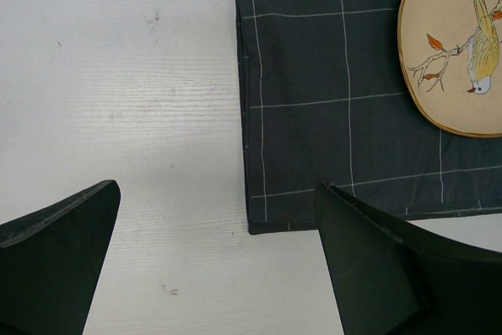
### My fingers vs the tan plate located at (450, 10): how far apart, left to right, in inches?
right 9.2 in

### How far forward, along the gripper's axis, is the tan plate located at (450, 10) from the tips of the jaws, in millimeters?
244 mm

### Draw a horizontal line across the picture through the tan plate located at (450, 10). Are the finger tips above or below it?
below

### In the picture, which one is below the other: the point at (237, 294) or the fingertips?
the point at (237, 294)

